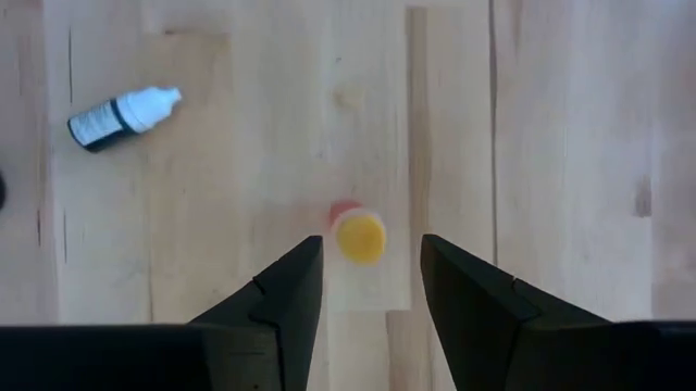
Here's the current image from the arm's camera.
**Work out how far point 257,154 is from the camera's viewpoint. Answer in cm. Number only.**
18

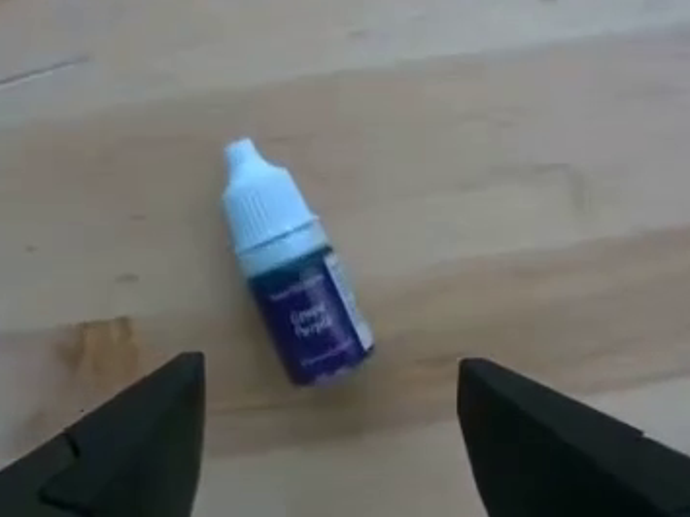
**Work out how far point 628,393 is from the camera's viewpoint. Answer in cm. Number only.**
15

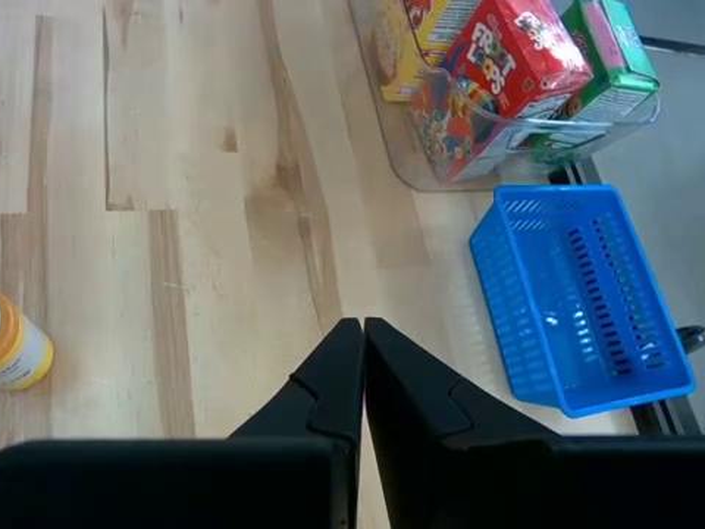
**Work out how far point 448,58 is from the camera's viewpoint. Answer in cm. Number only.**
34

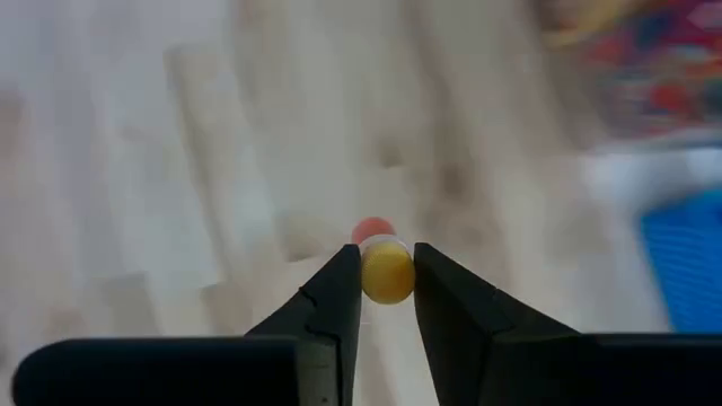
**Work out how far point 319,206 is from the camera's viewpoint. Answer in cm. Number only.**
24

